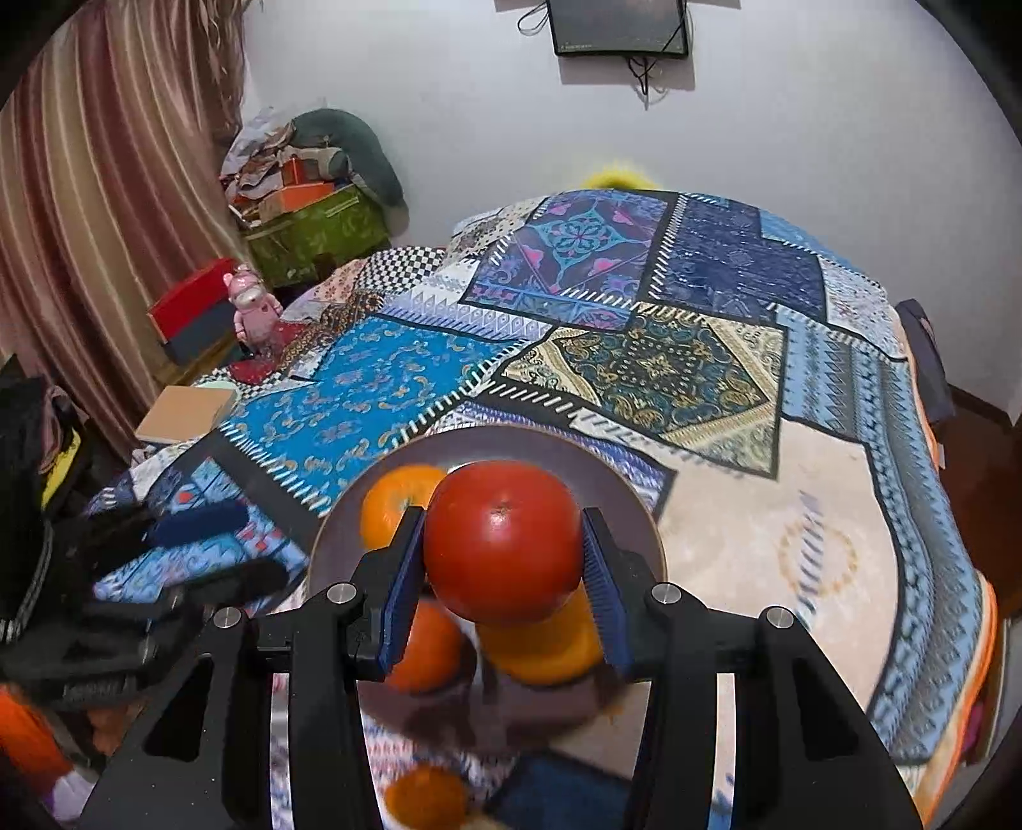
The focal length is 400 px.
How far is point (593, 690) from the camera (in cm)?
15.0
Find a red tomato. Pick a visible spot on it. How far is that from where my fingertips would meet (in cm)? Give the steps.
Where the fingertips would meet: pixel (503, 533), depth ≈ 12.9 cm
Red tomato: pixel (502, 543), depth ≈ 8.9 cm
Ahead = object depth − fingertip depth = 8.9 − 12.9 = -4.0 cm
Right of the fingertips ≈ -0.1 cm
Down from the fingertips ≈ -0.9 cm
Total distance = √(ahead² + right² + down²) = √((-4.0)² + (-0.1)² + (-0.9)²) = 4.1 cm
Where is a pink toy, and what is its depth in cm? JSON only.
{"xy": [260, 309], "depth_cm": 81.8}
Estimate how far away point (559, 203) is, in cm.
50.0
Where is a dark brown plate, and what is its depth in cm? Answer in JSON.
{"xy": [491, 713], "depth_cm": 15.0}
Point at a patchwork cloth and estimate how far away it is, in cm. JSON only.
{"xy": [573, 266], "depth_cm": 43.2}
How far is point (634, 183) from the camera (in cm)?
105.0
